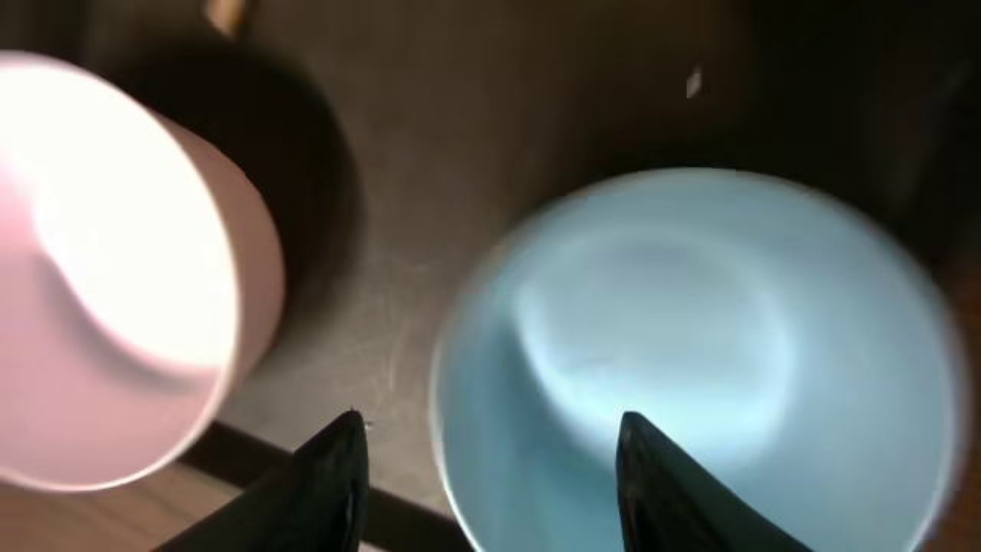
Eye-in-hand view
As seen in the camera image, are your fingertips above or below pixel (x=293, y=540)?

In the camera image, the fingertips are above pixel (x=293, y=540).

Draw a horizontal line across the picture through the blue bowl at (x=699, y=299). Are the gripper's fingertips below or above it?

The gripper's fingertips appear below the blue bowl at (x=699, y=299) in the picture.

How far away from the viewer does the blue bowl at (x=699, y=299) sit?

The camera is 162 mm from the blue bowl at (x=699, y=299).

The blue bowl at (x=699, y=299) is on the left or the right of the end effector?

That's right.

